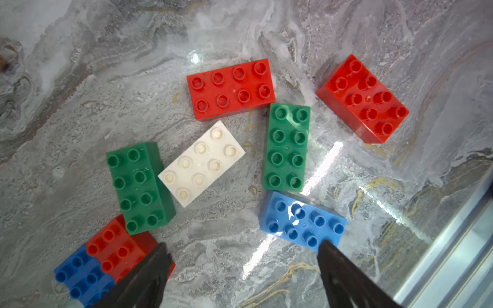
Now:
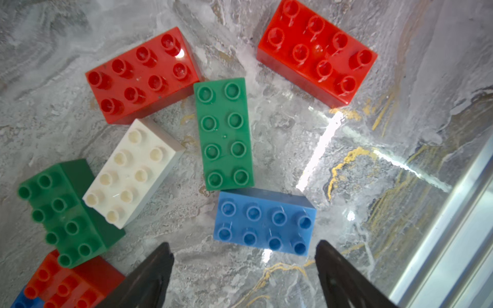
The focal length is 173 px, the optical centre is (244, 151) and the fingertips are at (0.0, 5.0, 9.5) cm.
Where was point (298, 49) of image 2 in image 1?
[355, 96]
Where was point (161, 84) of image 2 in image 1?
[248, 98]
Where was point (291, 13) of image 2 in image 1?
[355, 69]
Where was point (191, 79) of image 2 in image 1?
[270, 99]
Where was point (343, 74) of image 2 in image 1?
[384, 120]
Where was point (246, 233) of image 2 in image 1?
[291, 229]
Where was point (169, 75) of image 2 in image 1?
[254, 92]
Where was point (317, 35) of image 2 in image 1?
[370, 88]
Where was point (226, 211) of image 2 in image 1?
[278, 208]
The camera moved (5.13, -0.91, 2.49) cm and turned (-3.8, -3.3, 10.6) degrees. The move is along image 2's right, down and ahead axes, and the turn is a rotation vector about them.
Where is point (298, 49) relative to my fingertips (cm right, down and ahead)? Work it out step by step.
Same point in image 1: (355, 96)
Lens distortion: small
Without the rotation = (355, 96) rotated by (3.8, 3.3, -10.6) degrees = (359, 59)
Parallax in x = 359 - 298 = 61 px
Pixels from centre = 359 - 244 = 115 px
Depth = (focal length × move right - pixels from centre × move ahead) / parallax = (173 × 5.13 - 115 × 2.49) / 61 = (887.49 - 286.35) / 61 = 601.14 / 61 = 9.9 cm
Right of the camera ≈ 3.1 cm
Down from the camera ≈ -5.4 cm
Offset = (right, down, depth) - fingertips = (3.1, -5.4, 9.9) - (0.0, 5.0, 9.5) = (3.1, -10.4, 0.4) cm
If I closed now, would that point be between the fingertips? no
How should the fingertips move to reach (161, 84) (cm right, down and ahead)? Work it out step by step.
Same point in image 1: (248, 98)
Lens distortion: small
Without the rotation = (248, 98) rotated by (3.8, 3.3, -10.6) degrees = (247, 84)
Parallax in x = 247 - 161 = 86 px
Pixels from centre = 247 - 244 = 3 px
Depth = (focal length × move right - pixels from centre × move ahead) / parallax = (173 × 5.13 - 3 × 2.49) / 86 = (887.49 - 7.47) / 86 = 880.02 / 86 = 10.2 cm
Right of the camera ≈ -4.9 cm
Down from the camera ≈ -3.7 cm
Offset = (right, down, depth) - fingertips = (-4.9, -3.7, 10.2) - (0.0, 5.0, 9.5) = (-4.9, -8.7, 0.7) cm
If I closed now, would that point be between the fingertips? no
